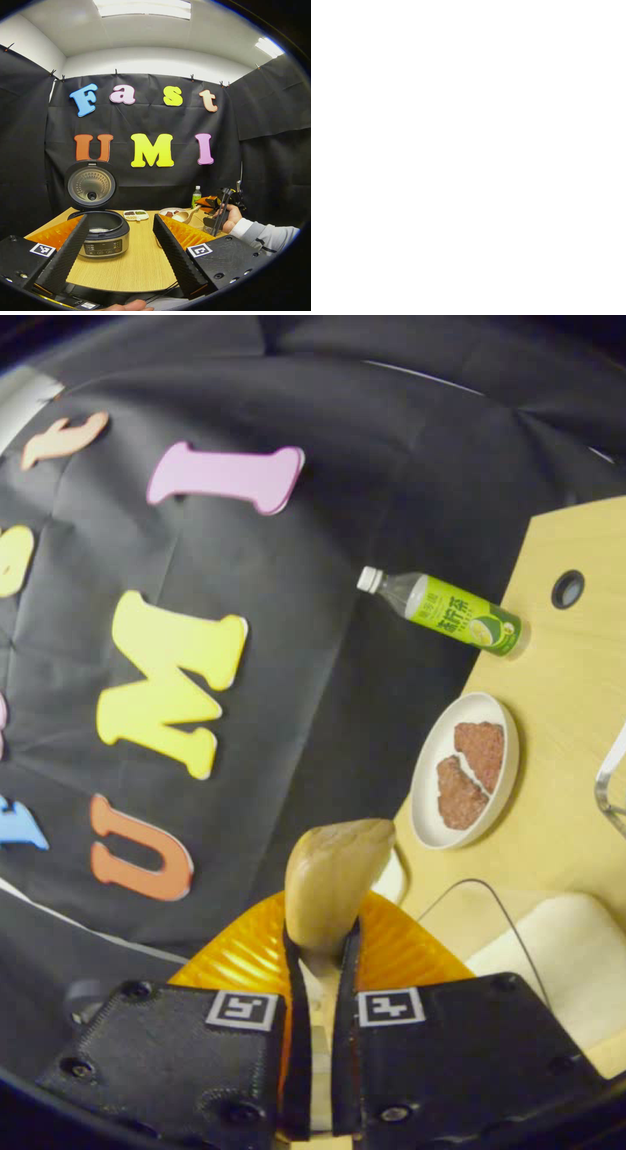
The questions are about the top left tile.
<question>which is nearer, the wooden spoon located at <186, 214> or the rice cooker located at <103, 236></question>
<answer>the rice cooker</answer>
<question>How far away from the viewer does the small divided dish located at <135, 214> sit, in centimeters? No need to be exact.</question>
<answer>79 cm</answer>
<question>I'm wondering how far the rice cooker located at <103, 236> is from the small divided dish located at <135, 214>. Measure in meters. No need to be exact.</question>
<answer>0.50 m</answer>
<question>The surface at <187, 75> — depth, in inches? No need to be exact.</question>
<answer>48 in</answer>
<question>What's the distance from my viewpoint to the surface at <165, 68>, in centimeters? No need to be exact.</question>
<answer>136 cm</answer>
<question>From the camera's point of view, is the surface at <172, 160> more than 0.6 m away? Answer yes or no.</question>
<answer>yes</answer>
